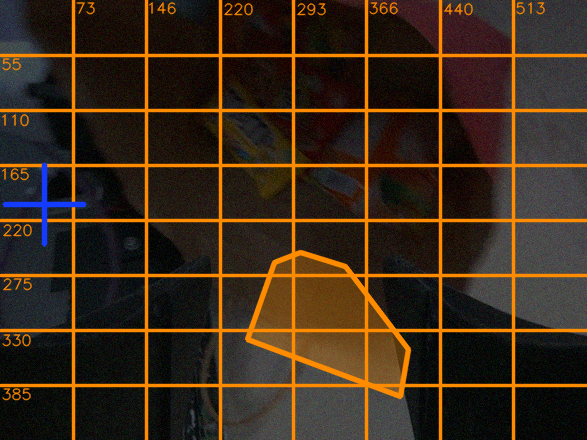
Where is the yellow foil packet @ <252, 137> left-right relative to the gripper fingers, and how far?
Left 0.046 metres.
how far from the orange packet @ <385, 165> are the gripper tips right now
About 0.233 metres.
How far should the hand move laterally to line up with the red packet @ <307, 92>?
Right 0.010 metres.
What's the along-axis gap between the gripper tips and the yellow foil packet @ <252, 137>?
About 0.217 metres.
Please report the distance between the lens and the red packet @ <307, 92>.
About 0.367 metres.
